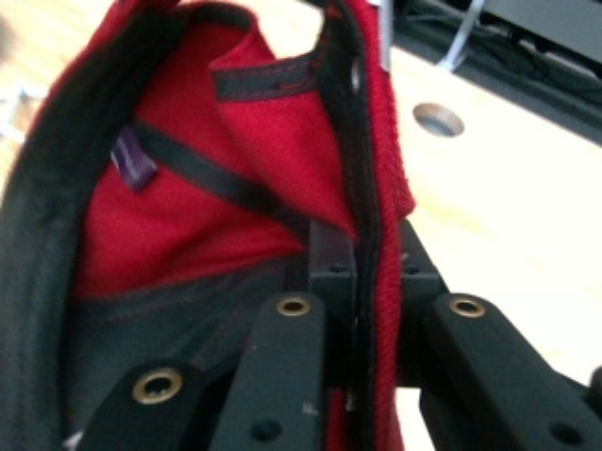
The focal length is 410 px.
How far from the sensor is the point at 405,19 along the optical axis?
5.865ft

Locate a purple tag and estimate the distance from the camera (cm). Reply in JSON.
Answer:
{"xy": [136, 160], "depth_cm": 17.6}

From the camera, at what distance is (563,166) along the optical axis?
35.9 centimetres

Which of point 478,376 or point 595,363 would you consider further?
point 595,363

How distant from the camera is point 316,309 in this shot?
0.073 meters

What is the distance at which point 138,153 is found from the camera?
0.176 m

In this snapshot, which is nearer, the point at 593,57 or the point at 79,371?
the point at 79,371

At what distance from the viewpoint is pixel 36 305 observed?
0.179 meters

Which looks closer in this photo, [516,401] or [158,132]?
[516,401]

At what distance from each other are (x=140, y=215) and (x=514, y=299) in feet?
0.762

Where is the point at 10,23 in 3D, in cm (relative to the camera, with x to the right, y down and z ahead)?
(-24.7, -17.2, 35.5)

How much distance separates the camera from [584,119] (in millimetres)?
1563

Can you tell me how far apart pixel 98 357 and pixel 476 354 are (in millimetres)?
178

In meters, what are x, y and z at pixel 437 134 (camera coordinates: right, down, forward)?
(0.121, -0.081, 0.357)

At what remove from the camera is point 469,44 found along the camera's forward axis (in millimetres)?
1774

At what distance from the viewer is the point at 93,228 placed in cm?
18.2

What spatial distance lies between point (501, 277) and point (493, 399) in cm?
24.9

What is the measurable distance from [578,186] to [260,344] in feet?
1.237
